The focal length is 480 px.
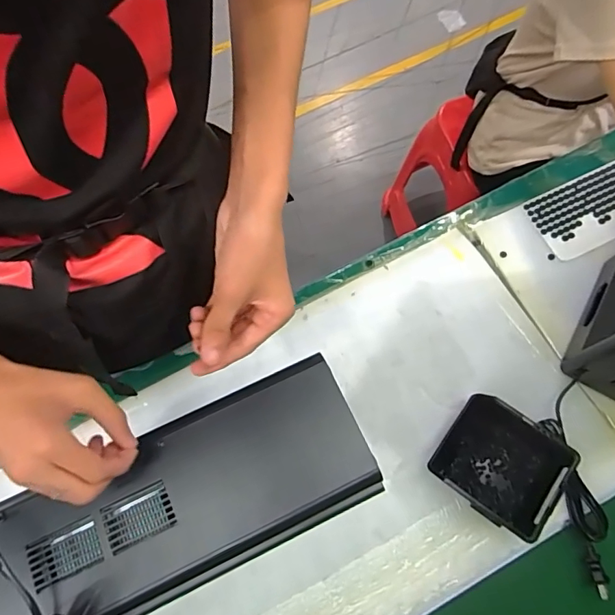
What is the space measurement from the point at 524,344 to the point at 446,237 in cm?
19.0

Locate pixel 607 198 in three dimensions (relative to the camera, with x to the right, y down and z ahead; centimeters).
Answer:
(45.4, -16.5, 72.2)

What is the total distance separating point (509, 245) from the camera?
0.710 meters

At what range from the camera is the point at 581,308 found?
26.39 inches

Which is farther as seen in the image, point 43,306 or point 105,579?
point 105,579

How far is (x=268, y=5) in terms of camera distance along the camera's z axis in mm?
338

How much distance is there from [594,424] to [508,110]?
0.568 meters

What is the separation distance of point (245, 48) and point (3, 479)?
602mm

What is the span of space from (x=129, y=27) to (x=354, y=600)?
59.8 centimetres

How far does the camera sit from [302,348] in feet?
2.165

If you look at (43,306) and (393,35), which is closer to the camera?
(43,306)

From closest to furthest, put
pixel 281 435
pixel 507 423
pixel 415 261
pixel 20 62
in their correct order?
pixel 20 62
pixel 281 435
pixel 507 423
pixel 415 261

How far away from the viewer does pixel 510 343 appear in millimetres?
663

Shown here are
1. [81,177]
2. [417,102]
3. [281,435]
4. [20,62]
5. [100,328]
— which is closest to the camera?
[20,62]

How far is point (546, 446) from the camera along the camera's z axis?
1.921 feet

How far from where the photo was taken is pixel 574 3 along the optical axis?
2.055 ft

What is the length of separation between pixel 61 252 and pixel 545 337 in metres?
0.603

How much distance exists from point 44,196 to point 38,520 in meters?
0.296

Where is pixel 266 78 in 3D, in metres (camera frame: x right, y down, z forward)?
(-0.030, -0.167, 0.349)

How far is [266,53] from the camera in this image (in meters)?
0.346

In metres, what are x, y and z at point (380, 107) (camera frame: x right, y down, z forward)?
(0.281, -0.770, 1.842)

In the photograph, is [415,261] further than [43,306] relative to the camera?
Yes

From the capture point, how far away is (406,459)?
0.617m
